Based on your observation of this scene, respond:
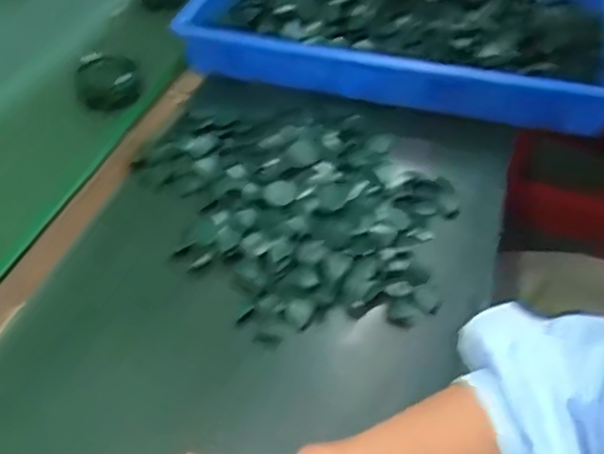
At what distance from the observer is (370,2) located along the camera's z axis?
861 millimetres

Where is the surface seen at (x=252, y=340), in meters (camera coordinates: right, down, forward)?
(-0.043, 0.099, 0.560)

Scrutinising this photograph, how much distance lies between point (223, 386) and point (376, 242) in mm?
198

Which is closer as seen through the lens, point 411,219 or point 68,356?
point 68,356

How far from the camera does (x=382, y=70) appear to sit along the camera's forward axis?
0.741 meters

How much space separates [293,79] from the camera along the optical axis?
2.609 ft

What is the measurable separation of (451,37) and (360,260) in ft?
1.138

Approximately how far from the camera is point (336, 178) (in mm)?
661

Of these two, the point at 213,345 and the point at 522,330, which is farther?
the point at 213,345

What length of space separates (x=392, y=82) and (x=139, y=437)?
18.59 inches

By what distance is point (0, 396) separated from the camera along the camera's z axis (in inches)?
20.62

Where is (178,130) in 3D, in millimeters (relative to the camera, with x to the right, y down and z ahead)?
(-150, -117, 756)

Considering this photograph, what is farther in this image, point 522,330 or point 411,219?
point 411,219

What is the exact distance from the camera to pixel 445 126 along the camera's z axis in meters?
0.787

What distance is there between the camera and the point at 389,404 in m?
0.566

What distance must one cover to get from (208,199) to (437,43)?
35.5 centimetres

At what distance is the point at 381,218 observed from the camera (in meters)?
0.642

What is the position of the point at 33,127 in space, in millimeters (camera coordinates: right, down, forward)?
(-456, -169, 1041)

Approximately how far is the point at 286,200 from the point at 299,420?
0.671 ft

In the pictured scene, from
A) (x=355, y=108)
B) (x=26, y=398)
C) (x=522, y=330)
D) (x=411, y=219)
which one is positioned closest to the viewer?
(x=522, y=330)

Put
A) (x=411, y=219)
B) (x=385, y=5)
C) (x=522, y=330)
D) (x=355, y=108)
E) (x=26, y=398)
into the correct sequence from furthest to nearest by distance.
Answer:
(x=385, y=5), (x=355, y=108), (x=411, y=219), (x=26, y=398), (x=522, y=330)

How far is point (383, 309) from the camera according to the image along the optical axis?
578mm

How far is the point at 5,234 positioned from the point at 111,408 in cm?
65.8
